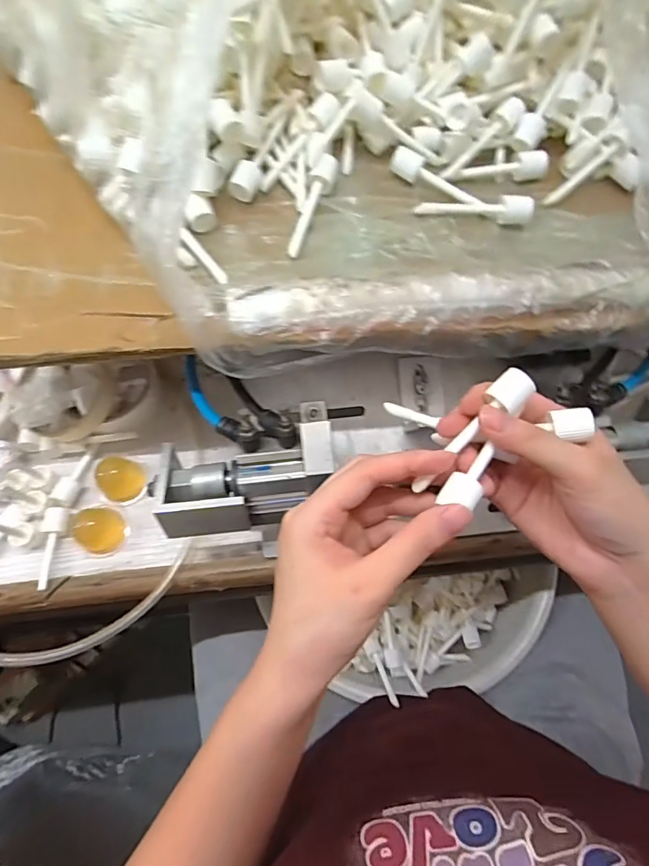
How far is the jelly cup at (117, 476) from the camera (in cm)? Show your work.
Edges: (94, 479), (147, 479)
Real size ≈ 4.5 cm
Size in pixels = 147 − 94 = 53 px
Focal length ≈ 490 px
Depth = focal length × real size ÷ size in pixels = 490 × 4.5 ÷ 53 = 41.6 cm
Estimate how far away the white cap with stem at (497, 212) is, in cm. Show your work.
Edges: (412, 210), (534, 210)
Real size ≈ 8.7 cm
Size in pixels = 534 − 412 = 122 px
Depth = focal length × real size ÷ size in pixels = 490 × 8.7 ÷ 122 = 34.9 cm
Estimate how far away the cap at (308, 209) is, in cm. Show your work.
Edges: (330, 153), (295, 259)
Real size ≈ 7.8 cm
Size in pixels = √((330 − 295)² + (259 − 153)²) = 112 px
Depth = focal length × real size ÷ size in pixels = 490 × 7.8 ÷ 112 = 34.1 cm
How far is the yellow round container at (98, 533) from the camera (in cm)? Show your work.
Edges: (69, 530), (127, 530)
Real size ≈ 4.9 cm
Size in pixels = 127 − 69 = 58 px
Depth = focal length × real size ÷ size in pixels = 490 × 4.9 ÷ 58 = 41.4 cm
